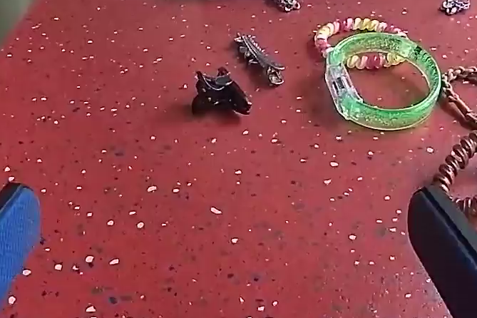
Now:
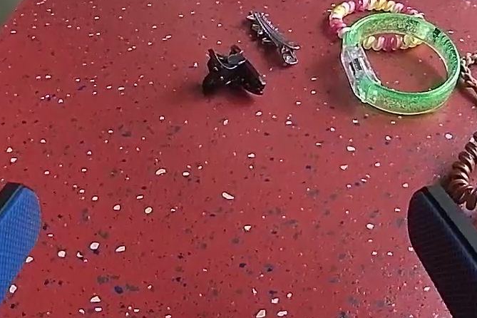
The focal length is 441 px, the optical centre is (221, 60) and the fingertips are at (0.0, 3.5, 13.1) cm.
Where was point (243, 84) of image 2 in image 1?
[230, 104]
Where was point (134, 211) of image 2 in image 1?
[127, 226]
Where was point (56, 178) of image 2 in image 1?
[52, 196]
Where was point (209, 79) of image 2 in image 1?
[198, 100]
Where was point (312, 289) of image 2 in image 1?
[297, 296]
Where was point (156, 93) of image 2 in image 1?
[147, 113]
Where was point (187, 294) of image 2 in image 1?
[177, 303]
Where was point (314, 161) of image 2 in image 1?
[299, 176]
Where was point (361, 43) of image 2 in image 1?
[345, 62]
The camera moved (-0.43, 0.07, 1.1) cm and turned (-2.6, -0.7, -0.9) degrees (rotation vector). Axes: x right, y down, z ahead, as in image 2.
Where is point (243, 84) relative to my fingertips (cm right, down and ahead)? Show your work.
In image 1: (230, 104)
Lens distortion: small
Corrected for the turn = (230, 104) rotated by (2.6, 0.7, 0.9) degrees = (235, 84)
Shift in x = 235 - 243 = -8 px, too small to triangulate
Depth ≈ 25.3 cm
Right of the camera = (x - centre x) * depth / focal length = (243 - 221) * 25.3 / 441 = 1.3 cm
Down from the camera = (y - centre y) * depth / focal length = (84 - 60) * 25.3 / 441 = 1.4 cm
From the fingertips = (right, down, depth) - fingertips = (1.3, 1.4, 25.3) - (0.0, 3.5, 13.1) = (1.3, -2.1, 12.2) cm
Between the fingers? no
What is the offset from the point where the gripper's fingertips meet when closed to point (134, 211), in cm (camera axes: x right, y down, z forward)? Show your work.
In image 1: (127, 226)
Lens distortion: too large to triangulate
Depth ≈ 19.5 cm
Right of the camera ≈ -4.1 cm
Down from the camera ≈ 7.0 cm
From the fingertips = (right, down, depth) - fingertips = (-4.1, 7.0, 19.5) - (0.0, 3.5, 13.1) = (-4.1, 3.5, 6.4) cm
Between the fingers? no
